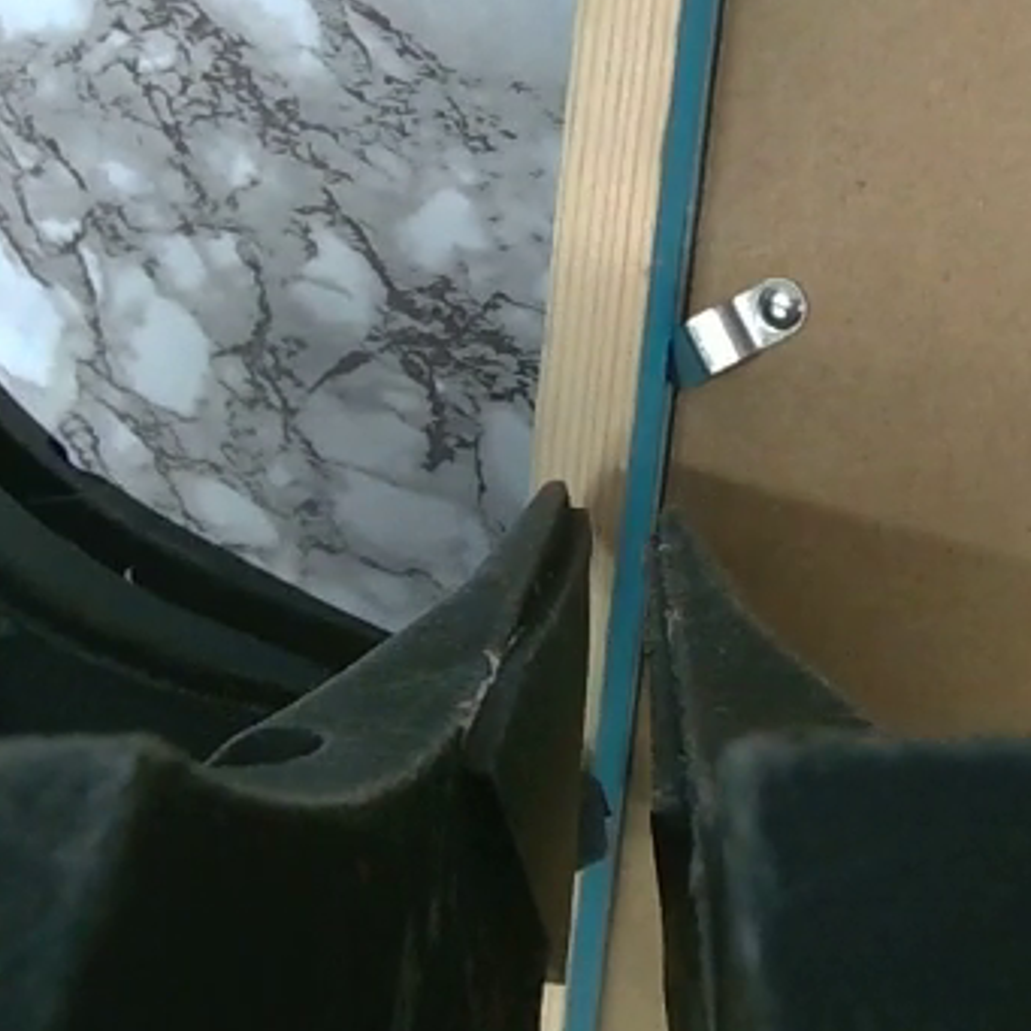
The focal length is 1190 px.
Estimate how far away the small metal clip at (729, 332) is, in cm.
15.9
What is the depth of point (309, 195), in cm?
19.7
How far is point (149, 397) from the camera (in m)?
0.223
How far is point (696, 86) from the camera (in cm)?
14.7
